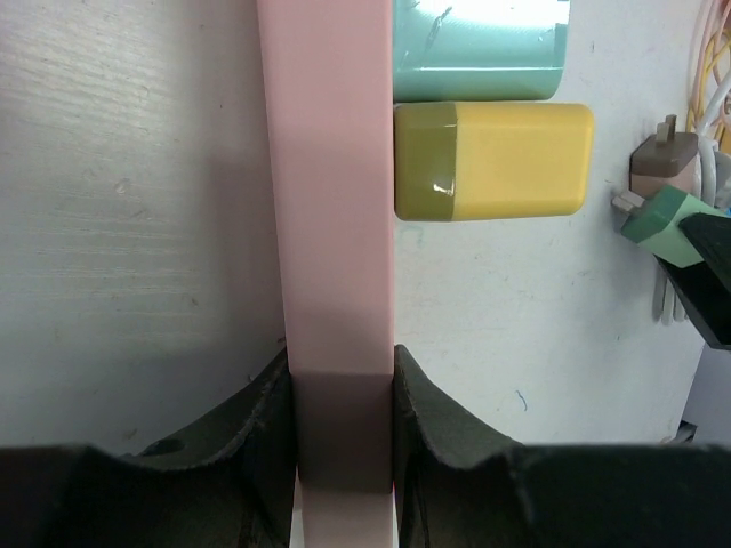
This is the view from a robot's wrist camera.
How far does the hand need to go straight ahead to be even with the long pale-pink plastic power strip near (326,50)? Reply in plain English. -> Moving straight along its axis, the tool tip reaches the level of the long pale-pink plastic power strip near (326,50) after 15 millimetres.
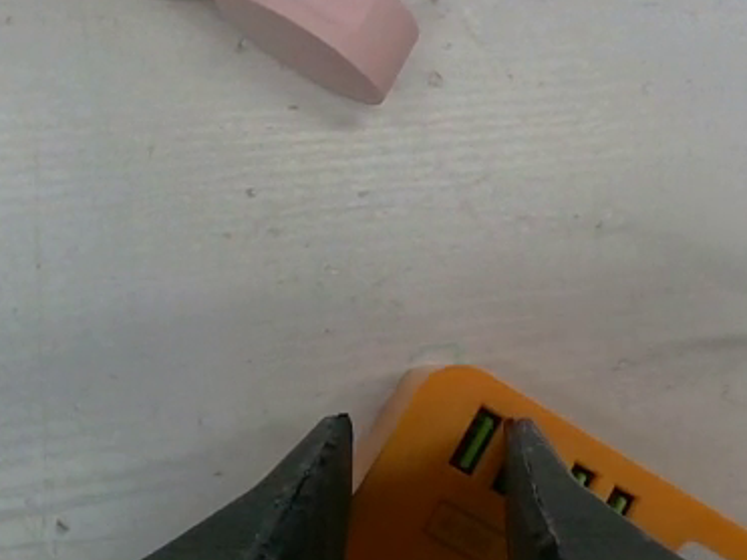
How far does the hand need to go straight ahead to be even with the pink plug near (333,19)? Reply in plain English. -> Moving straight along its axis, the tool tip reaches the level of the pink plug near (333,19) after 47 millimetres.
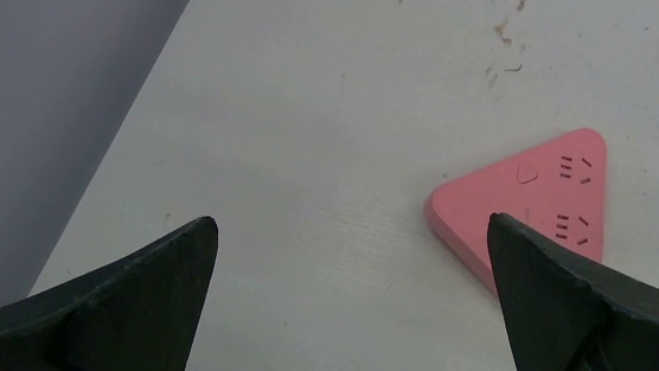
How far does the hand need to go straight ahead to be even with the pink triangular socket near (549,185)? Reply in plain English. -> Moving straight along its axis, the tool tip reaches the level of the pink triangular socket near (549,185) after 104 millimetres.
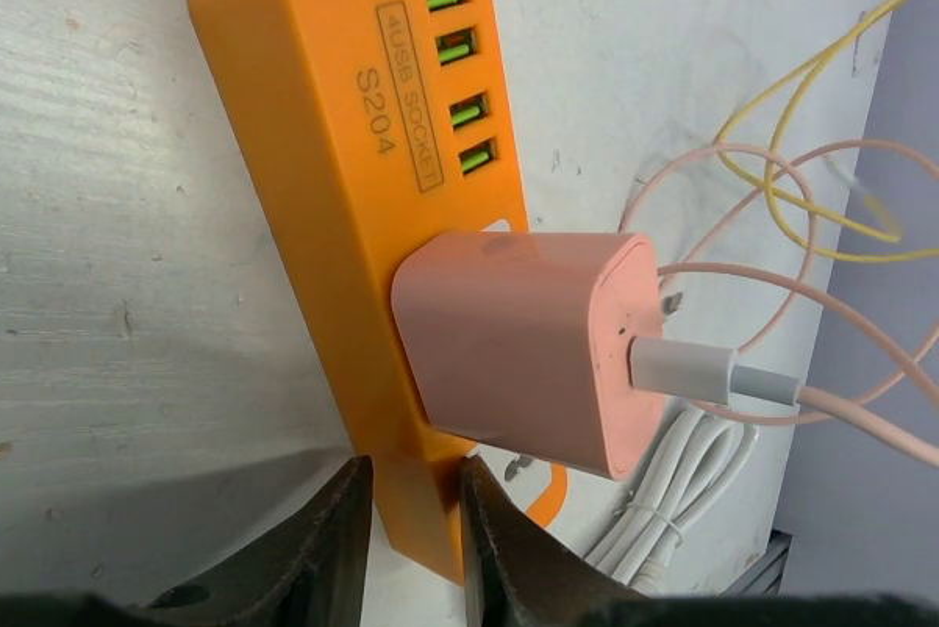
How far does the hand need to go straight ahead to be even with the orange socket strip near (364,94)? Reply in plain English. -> Moving straight along its axis, the tool tip reaches the level of the orange socket strip near (364,94) after 26 millimetres.
